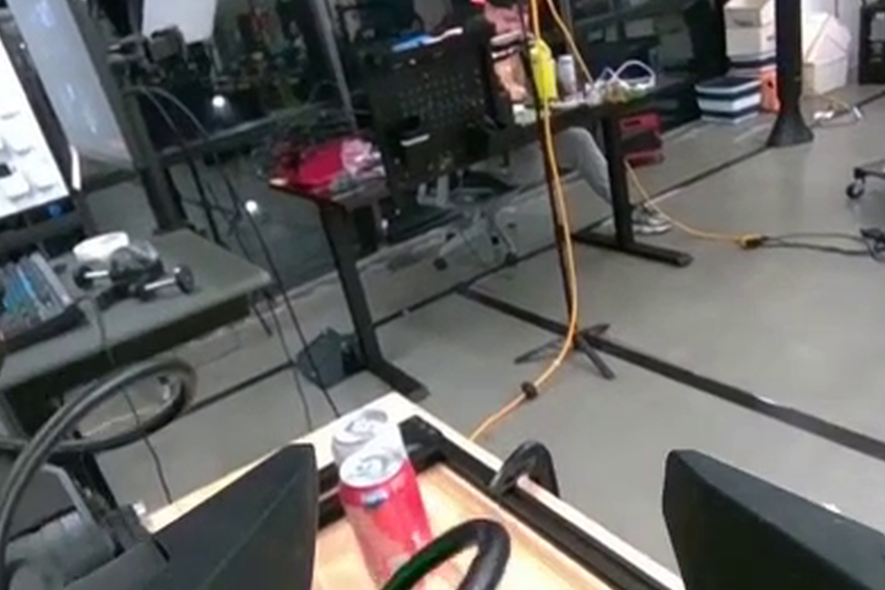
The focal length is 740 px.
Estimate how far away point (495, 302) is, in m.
3.373
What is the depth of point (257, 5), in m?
3.542
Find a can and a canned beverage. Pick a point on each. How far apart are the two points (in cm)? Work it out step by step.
Can: pixel (566, 62), depth ≈ 317.6 cm
Canned beverage: pixel (384, 507), depth ≈ 60.1 cm
Offset across the image ≈ 149.4 cm
Depth offset = 317.6 − 60.1 = 257.5 cm
Distance = √(offset across the image² + depth offset²) = √(149.4² + 257.5²) = 297.7 cm
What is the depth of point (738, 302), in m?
2.860
